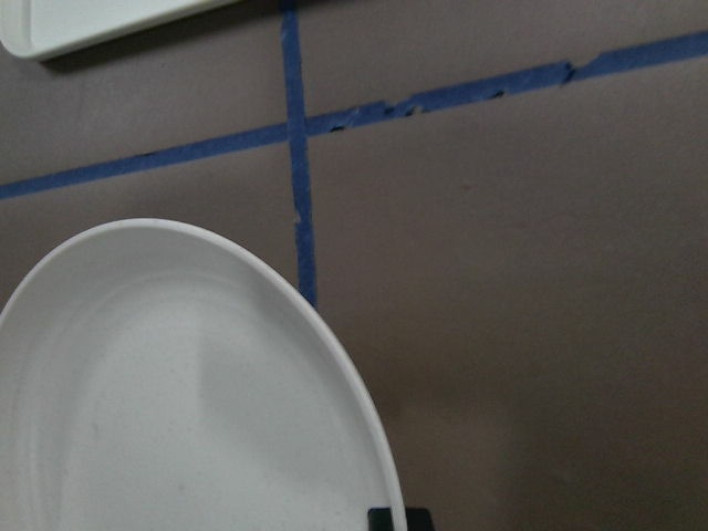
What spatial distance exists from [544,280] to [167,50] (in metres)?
0.236

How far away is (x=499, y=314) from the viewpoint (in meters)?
0.217

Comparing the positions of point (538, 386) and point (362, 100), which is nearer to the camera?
point (538, 386)

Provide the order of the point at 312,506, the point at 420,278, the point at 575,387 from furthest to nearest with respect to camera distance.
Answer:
1. the point at 420,278
2. the point at 575,387
3. the point at 312,506

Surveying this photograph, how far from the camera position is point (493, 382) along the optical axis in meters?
0.216

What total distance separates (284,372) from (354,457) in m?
0.036

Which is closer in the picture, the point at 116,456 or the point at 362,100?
the point at 116,456

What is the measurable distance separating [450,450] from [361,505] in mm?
69

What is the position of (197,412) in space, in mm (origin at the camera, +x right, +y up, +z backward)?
(-59, -56, -192)

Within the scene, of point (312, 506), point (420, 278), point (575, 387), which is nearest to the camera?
point (312, 506)

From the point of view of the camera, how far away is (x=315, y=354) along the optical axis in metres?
0.171

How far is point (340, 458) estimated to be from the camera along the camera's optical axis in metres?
0.169

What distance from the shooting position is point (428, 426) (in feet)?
0.739

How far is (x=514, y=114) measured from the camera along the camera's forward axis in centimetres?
21.8

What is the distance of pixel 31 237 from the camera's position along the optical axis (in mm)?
319

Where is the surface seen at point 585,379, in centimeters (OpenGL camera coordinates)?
(9.2, -4.6, -20.3)

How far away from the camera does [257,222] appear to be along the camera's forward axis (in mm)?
262

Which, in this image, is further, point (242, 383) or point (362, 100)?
point (362, 100)

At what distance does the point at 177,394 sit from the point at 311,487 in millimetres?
63

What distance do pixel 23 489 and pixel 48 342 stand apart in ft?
0.218

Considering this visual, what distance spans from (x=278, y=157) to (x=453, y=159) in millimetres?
89

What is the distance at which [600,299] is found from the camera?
203mm

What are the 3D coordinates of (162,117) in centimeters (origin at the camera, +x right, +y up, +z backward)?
(-10.9, 8.2, -28.7)
